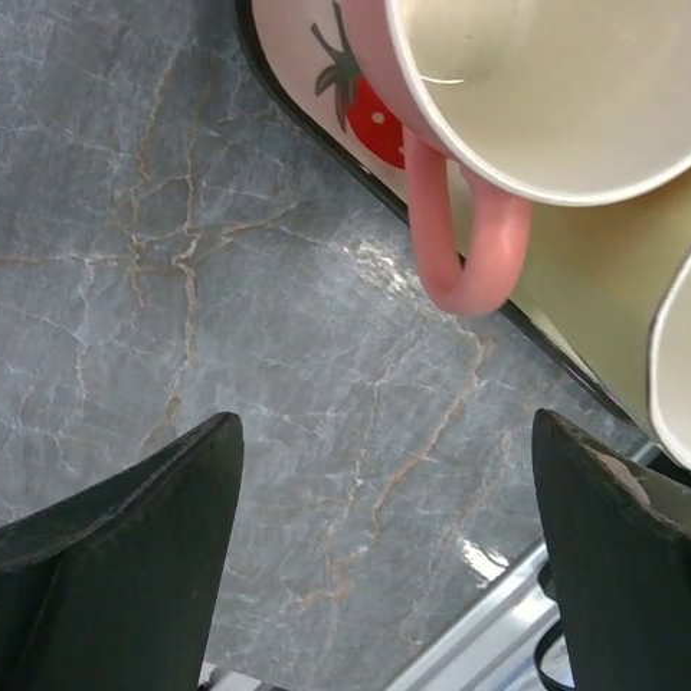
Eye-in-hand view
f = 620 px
What side-to-side motion aligns the claw with the pink cup located at (567, 130)? No need to be exact.
4 centimeters to the right, more or less.

Suppose you drive the end effector forward by 2.3 centimeters. Would you still come up short of the pink cup located at (567, 130)? (yes/no)
yes

